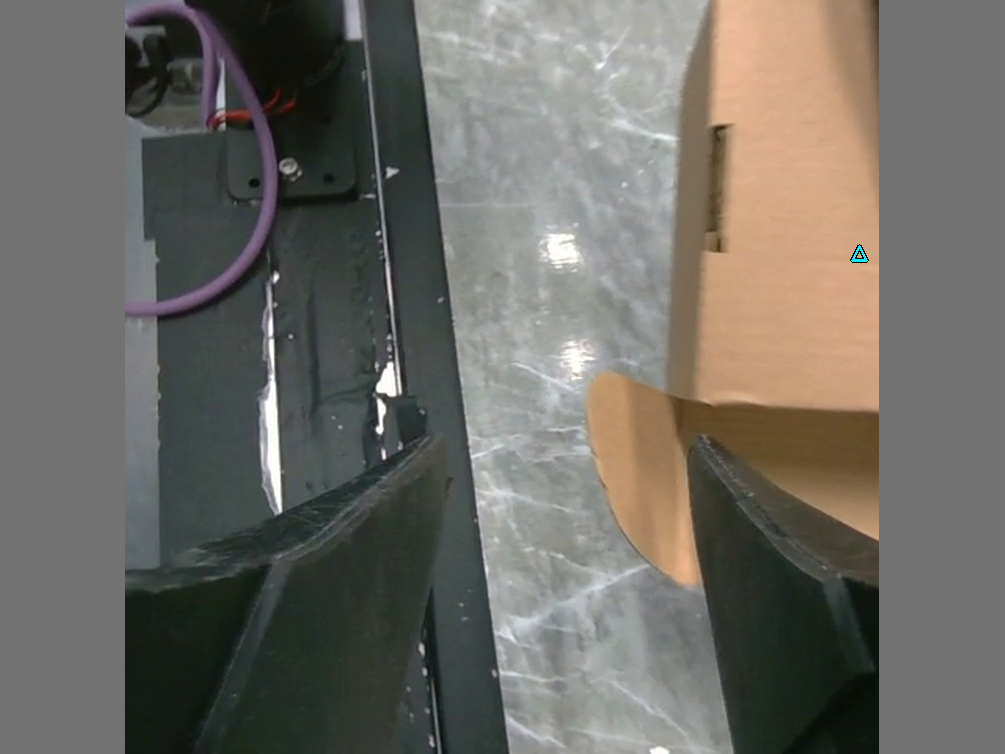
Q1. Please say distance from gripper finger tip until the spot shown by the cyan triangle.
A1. approximately 8.2 centimetres

